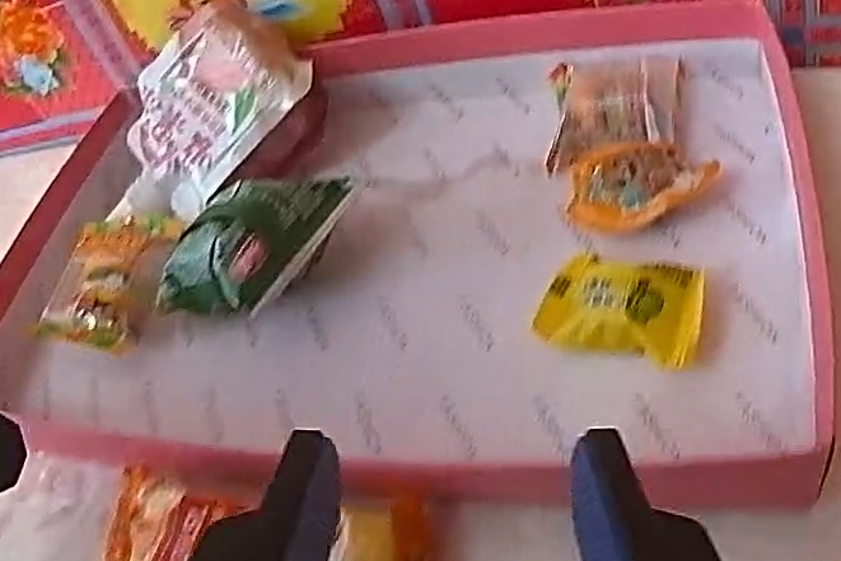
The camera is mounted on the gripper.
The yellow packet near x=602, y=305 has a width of 0.024 metres.
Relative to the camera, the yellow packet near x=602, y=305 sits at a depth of 0.202 metres.
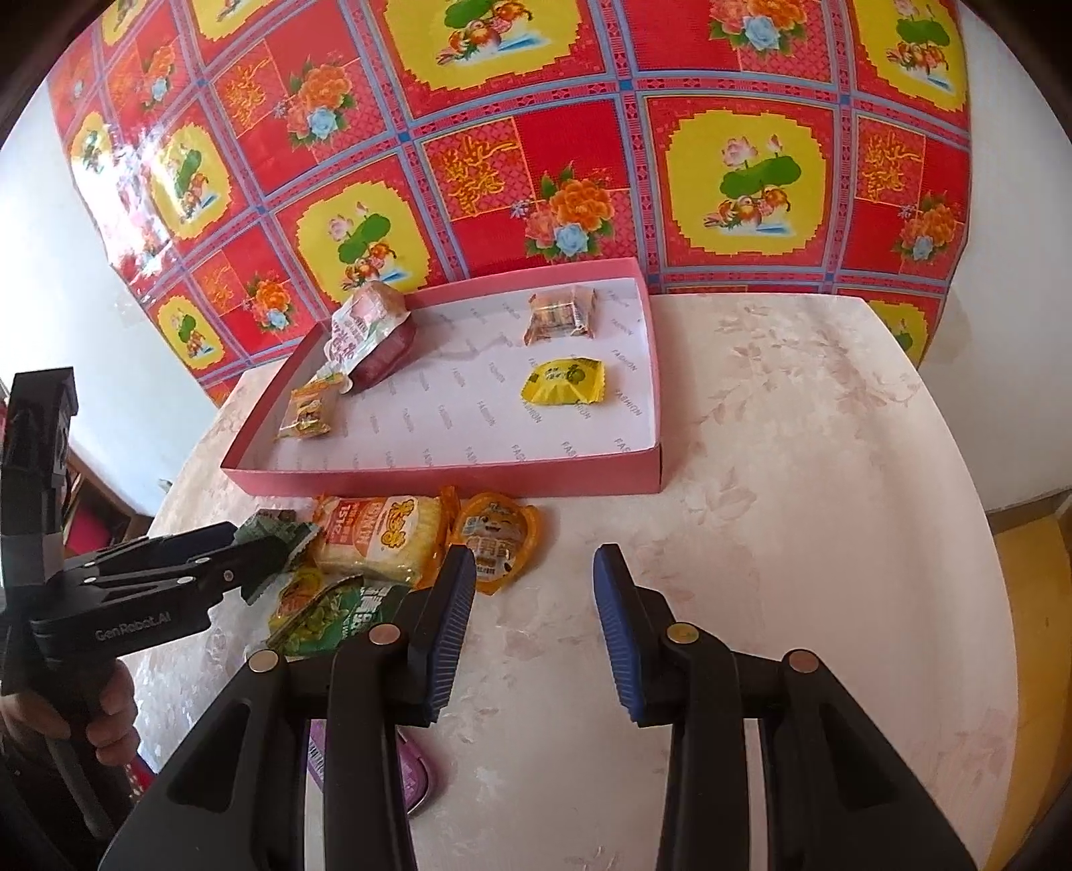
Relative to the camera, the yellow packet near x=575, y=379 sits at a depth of 0.213 metres.
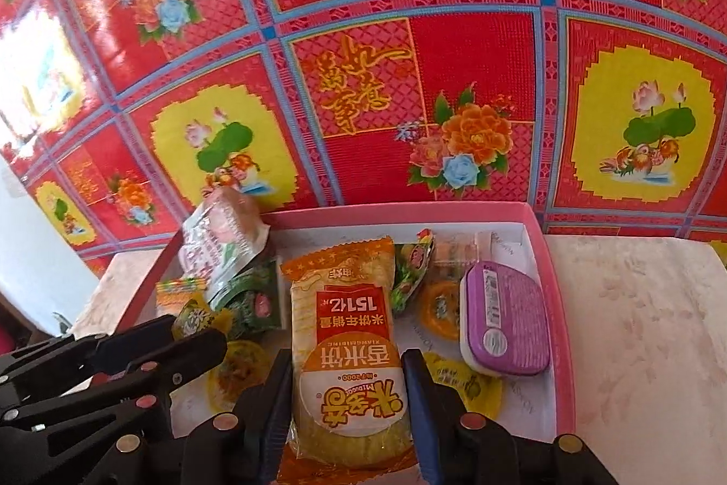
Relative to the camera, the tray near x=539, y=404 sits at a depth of 0.135 metres.
